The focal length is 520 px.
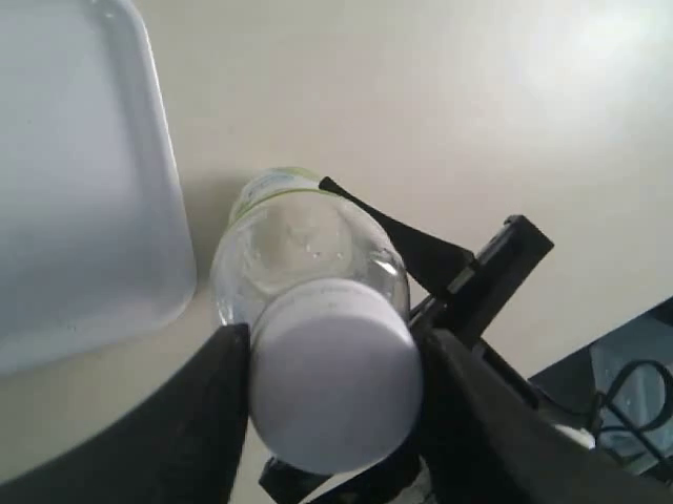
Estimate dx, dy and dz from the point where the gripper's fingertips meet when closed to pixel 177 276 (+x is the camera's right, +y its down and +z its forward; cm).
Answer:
(-9.6, -0.3, 19.2)

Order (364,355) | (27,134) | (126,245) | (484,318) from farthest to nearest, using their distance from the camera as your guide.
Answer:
(126,245) → (27,134) → (484,318) → (364,355)

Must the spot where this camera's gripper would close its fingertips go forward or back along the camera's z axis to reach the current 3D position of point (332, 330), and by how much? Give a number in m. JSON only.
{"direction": "back", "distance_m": 0.023}

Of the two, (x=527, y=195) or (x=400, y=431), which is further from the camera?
(x=527, y=195)

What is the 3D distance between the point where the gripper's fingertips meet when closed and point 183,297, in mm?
217

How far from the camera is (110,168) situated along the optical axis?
285mm

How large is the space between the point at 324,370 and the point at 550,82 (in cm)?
42.1

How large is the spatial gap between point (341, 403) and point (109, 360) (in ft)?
0.822

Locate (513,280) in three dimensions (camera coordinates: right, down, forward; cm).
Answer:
(7.1, 2.1, 20.7)

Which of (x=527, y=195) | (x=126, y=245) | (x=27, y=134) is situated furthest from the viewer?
(x=527, y=195)

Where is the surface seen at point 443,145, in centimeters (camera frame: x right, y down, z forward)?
(8.4, -6.4, 40.0)

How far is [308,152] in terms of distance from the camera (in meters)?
0.345

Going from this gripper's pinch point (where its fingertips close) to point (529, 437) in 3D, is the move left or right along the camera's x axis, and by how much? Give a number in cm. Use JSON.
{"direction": "right", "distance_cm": 2.5}

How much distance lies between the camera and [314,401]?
0.276ft

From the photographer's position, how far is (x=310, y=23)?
12.94 inches

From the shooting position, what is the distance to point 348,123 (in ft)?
1.166

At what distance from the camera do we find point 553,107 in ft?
1.483

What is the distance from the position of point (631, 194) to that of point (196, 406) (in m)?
0.562

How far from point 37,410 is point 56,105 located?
16.8 cm

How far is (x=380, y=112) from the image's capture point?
367 millimetres

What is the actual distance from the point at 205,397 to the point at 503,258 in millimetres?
158

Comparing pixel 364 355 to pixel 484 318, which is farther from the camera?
pixel 484 318

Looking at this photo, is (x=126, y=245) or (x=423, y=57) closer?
(x=126, y=245)

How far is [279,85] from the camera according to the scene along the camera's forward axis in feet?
1.069

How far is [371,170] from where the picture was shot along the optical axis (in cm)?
37.2

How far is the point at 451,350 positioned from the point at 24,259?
0.255 meters

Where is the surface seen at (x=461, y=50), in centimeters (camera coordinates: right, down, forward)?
(9.5, -13.4, 39.1)
